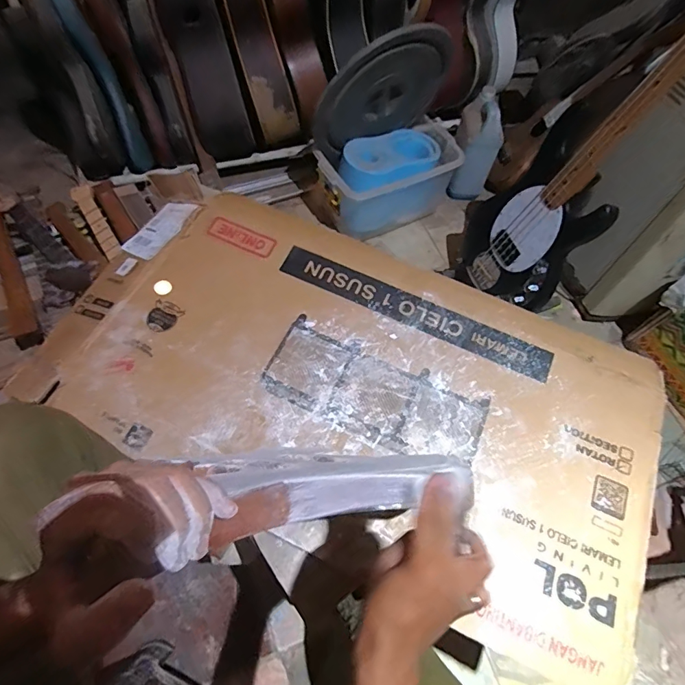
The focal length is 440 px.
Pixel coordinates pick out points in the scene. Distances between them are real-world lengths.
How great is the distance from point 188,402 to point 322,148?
89.6 centimetres

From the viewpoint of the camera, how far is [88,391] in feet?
2.262

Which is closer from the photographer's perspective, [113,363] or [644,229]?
[113,363]

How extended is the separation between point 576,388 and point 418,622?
0.524 meters

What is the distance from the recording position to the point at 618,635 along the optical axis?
1.891ft

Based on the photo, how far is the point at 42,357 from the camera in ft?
2.439

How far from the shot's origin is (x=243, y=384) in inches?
28.06

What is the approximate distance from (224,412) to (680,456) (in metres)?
1.195

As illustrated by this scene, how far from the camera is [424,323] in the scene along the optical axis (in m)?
0.776

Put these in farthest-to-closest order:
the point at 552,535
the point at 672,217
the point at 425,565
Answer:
the point at 672,217, the point at 552,535, the point at 425,565

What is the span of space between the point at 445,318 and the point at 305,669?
75.7cm

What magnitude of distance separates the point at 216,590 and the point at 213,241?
726 millimetres

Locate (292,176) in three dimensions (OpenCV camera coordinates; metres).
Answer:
(-0.174, -0.579, 1.526)

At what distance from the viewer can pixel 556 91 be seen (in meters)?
1.413

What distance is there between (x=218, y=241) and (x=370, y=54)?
608 millimetres

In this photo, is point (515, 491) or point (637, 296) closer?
point (515, 491)

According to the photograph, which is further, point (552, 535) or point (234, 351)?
point (234, 351)

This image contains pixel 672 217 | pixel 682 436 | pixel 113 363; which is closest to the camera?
pixel 113 363

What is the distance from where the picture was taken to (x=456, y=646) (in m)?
0.915

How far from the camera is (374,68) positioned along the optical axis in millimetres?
1073

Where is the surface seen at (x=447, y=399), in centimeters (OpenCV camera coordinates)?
(17.5, 9.5, 72.3)

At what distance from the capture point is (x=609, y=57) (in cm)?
134.5

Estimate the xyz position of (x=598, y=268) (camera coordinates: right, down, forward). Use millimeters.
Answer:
(722, -208, 1229)
